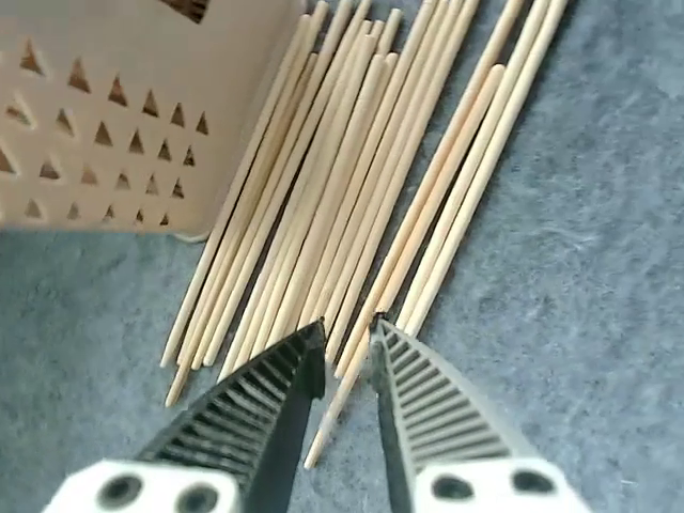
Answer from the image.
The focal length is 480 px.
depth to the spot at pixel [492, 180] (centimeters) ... 19.5
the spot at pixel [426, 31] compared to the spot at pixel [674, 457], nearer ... spot at pixel [674, 457]
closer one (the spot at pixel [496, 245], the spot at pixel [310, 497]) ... spot at pixel [496, 245]
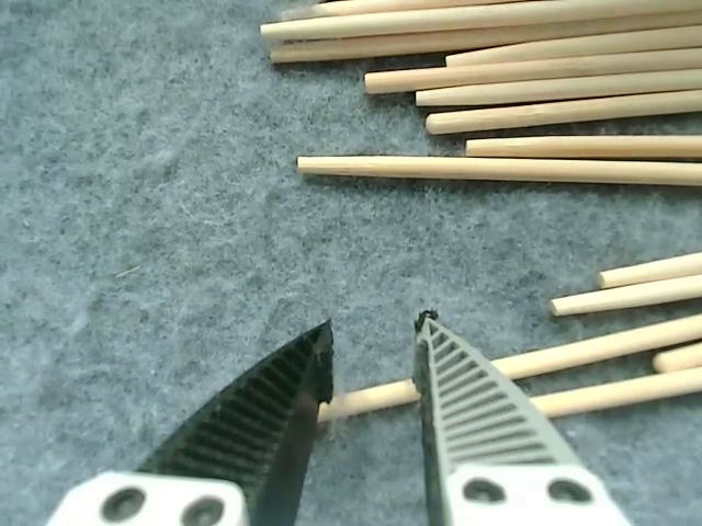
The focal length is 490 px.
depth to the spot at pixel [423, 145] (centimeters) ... 13.7
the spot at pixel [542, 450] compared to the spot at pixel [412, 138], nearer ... spot at pixel [542, 450]
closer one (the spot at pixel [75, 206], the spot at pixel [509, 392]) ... spot at pixel [509, 392]
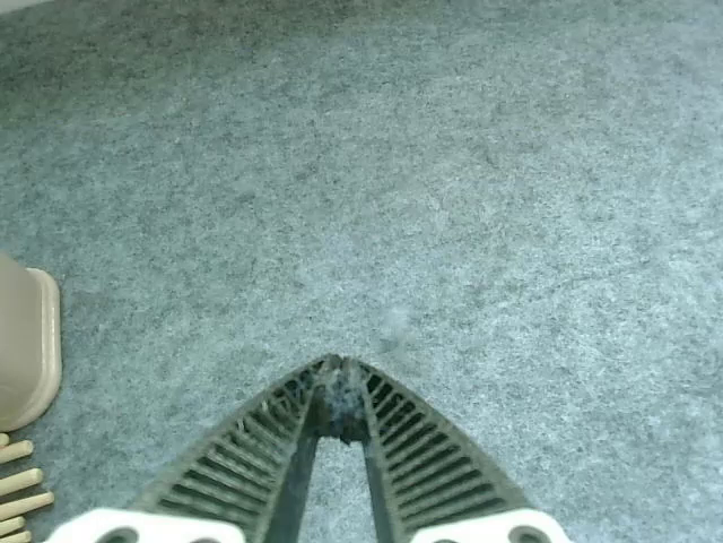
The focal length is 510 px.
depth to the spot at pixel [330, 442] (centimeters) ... 18.9
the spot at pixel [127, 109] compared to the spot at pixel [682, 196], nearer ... spot at pixel [682, 196]
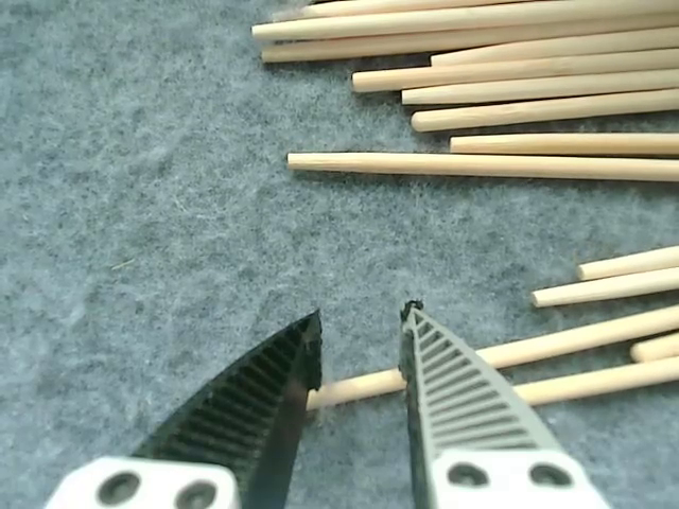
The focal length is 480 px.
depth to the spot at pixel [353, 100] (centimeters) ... 14.0
